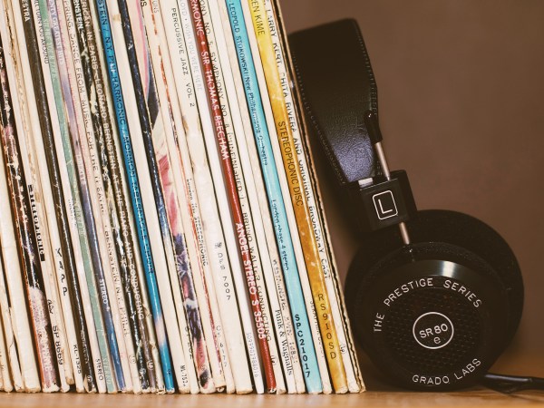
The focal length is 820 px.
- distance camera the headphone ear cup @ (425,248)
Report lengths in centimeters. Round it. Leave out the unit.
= 35
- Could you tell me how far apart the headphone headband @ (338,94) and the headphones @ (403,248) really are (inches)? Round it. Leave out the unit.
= 3
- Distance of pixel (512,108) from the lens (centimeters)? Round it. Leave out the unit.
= 41
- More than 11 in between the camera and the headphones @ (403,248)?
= yes
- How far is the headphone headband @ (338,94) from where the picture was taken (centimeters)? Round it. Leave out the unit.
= 36
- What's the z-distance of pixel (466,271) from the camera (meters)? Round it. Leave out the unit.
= 0.34
